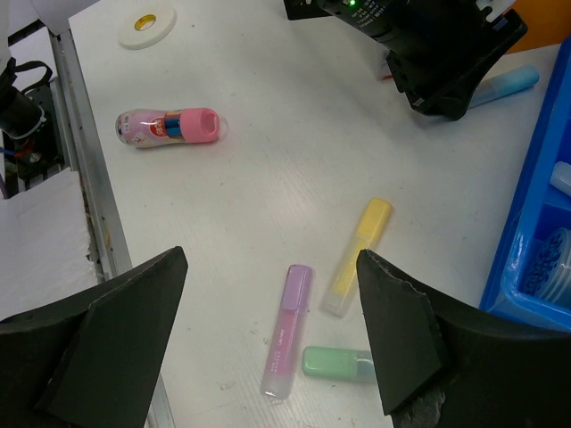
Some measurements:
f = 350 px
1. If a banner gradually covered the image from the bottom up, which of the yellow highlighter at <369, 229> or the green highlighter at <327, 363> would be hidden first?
the green highlighter
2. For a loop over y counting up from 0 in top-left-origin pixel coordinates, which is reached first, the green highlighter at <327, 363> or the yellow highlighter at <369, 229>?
the yellow highlighter
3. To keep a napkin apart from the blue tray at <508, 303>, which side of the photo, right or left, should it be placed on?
left
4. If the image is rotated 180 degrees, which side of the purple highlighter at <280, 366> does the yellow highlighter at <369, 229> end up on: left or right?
left
